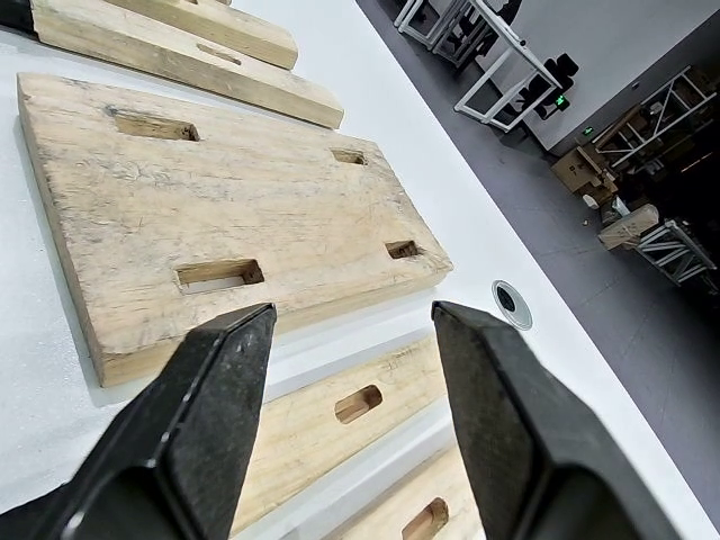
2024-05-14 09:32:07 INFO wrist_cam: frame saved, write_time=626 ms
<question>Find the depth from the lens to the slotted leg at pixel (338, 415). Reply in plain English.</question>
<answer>Depth: 16.1cm.</answer>
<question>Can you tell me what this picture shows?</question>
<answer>A robot gripper's two dark fingers hover over a white table holding several pale wooden pieces with slots cut into them, with a grey floor and some clutter in the background.</answer>
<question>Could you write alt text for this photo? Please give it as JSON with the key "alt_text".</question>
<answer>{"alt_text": "Two black gripper fingers above a white table with slotted wooden boards, seen at a tilted angle"}</answer>
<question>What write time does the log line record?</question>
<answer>The log line records a write time of 626 ms.</answer>
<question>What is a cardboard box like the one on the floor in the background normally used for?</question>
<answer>It is normally used for packing, storing or shipping things.</answer>
